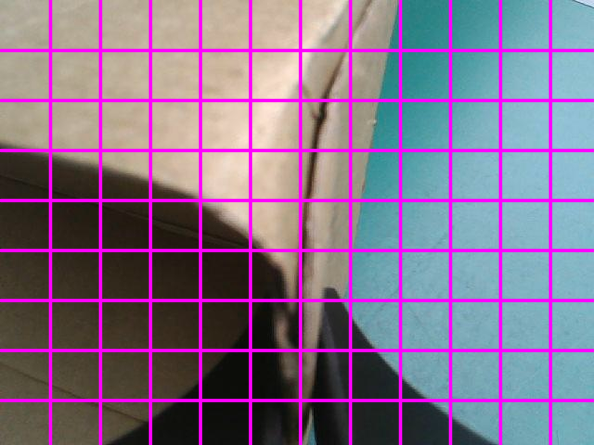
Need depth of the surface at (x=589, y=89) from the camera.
34.6 cm

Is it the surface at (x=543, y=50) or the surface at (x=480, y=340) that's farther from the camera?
the surface at (x=543, y=50)

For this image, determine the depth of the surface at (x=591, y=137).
31.9 cm

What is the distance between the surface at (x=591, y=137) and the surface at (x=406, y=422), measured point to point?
32.5 cm

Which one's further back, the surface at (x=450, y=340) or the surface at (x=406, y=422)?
the surface at (x=450, y=340)

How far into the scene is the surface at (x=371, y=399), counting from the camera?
7.2 cm

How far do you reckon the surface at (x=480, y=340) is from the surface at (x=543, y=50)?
25.5 cm

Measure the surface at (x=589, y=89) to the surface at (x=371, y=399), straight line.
36.3 cm

